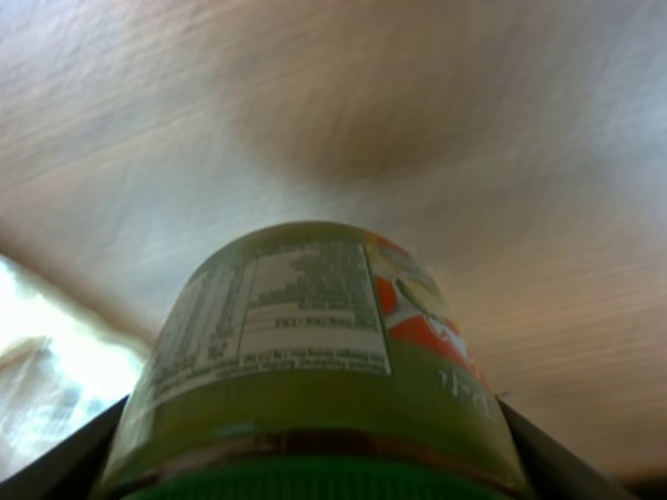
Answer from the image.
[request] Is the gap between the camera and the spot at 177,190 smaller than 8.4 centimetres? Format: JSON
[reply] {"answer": false}
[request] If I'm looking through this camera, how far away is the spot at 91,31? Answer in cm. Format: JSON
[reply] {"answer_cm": 9.9}
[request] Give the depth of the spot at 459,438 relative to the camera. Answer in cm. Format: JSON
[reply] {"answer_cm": 6.2}
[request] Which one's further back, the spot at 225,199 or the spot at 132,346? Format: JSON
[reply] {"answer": "spot at 132,346"}
